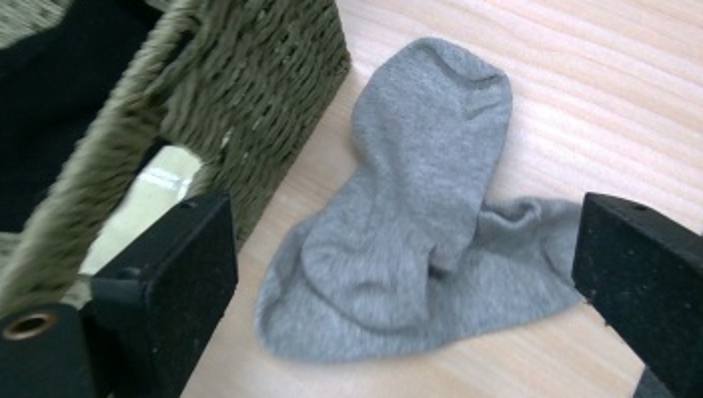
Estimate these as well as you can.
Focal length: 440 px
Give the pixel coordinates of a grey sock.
(413, 219)
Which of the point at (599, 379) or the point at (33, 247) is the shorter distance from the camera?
the point at (33, 247)
